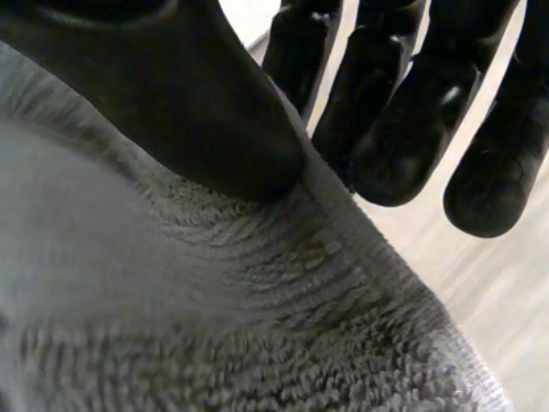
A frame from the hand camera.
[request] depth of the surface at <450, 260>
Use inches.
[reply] It's about 24.8 in away.
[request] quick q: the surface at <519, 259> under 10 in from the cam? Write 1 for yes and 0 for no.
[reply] 0
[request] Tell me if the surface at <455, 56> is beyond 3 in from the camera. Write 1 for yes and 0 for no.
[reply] 1
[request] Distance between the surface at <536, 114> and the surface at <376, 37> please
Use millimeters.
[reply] Best guess: 48 mm.
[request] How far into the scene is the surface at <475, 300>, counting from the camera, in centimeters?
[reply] That's 59.4 cm.
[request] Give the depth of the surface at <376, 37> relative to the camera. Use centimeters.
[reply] About 14.1 cm from the camera.
